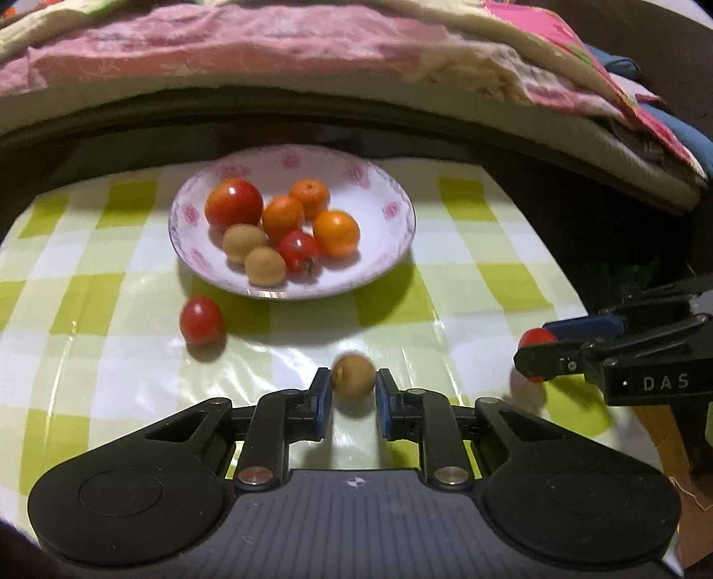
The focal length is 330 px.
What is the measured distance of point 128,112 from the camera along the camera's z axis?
234 millimetres

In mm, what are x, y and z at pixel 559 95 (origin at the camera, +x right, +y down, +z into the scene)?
(238, -241, 281)

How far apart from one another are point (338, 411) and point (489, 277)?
6.75 inches

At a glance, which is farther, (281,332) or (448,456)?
(281,332)

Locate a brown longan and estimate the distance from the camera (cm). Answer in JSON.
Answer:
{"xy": [353, 373], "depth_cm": 15.2}

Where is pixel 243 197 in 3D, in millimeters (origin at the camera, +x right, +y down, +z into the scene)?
(-80, -73, 218)

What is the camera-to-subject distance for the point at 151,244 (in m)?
0.228

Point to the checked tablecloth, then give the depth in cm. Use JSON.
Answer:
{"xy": [468, 285], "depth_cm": 25.4}

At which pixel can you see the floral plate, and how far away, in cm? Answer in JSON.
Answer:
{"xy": [388, 209], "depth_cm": 26.4}

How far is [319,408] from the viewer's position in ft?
0.356

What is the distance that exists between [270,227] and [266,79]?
149mm

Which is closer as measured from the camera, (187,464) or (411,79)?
(187,464)

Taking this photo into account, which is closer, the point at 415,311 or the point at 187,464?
the point at 187,464

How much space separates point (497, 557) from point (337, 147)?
0.333 metres

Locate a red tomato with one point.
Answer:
[537,336]

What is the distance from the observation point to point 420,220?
29.7 centimetres

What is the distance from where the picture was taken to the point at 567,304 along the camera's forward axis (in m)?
0.258

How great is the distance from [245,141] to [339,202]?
113 millimetres

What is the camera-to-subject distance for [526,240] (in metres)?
0.309

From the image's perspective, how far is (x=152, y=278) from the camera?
0.682 feet

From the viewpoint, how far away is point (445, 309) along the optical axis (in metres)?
0.234
